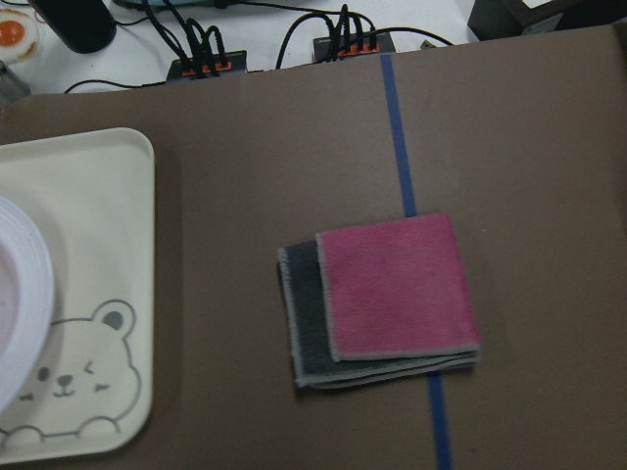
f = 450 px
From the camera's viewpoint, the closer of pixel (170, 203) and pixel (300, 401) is pixel (300, 401).
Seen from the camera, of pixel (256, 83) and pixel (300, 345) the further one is pixel (256, 83).
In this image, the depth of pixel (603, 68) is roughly 41.3 cm.
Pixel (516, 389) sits 32.6 cm from the camera.
